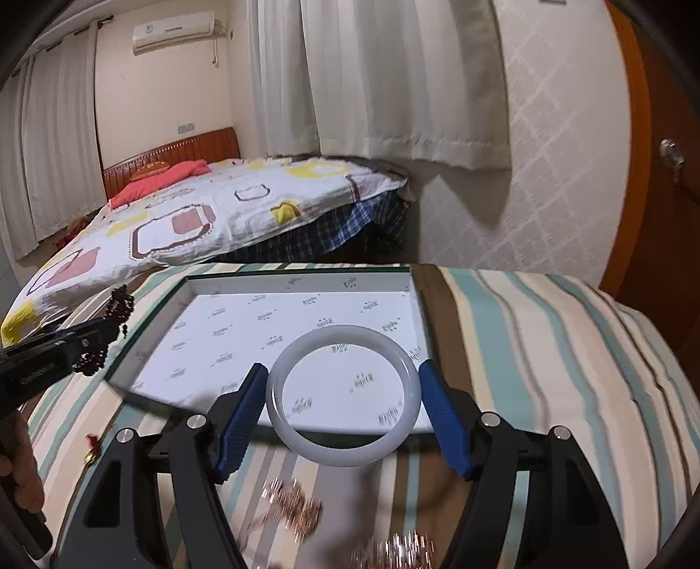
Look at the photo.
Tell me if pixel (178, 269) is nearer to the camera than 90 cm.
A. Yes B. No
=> A
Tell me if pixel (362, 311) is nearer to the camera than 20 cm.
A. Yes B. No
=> B
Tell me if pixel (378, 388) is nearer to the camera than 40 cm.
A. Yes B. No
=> A
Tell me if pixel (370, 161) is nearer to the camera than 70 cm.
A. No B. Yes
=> A
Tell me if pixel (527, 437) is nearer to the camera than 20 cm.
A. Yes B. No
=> A
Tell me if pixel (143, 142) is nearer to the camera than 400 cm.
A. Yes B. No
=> A
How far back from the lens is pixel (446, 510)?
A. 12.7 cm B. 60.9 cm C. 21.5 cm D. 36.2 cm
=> A
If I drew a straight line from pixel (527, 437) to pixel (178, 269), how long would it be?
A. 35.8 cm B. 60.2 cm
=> B
